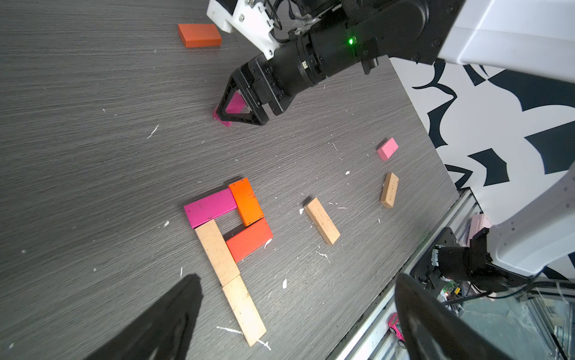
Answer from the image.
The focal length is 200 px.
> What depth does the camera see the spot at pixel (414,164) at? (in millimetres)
It's about 536 millimetres away.
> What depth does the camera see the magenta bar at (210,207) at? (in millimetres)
It's about 263 millimetres away.
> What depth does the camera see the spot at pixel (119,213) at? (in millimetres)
It's about 231 millimetres away.
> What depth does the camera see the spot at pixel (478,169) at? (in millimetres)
It's about 605 millimetres away.
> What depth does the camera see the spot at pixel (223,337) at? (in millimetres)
It's about 243 millimetres away.
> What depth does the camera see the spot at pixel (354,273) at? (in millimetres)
It's about 355 millimetres away.
